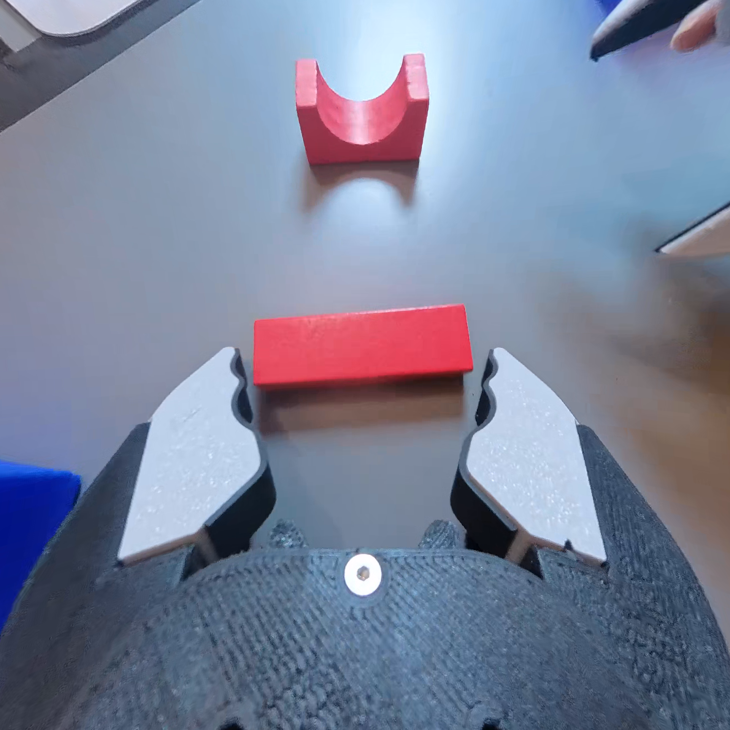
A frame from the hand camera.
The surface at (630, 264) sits 0.150 m from the camera.
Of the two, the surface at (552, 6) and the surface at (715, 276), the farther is the surface at (552, 6).
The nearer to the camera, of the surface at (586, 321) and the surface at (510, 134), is the surface at (586, 321).
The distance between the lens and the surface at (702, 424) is 0.132 m.
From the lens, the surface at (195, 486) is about 0.067 m away.
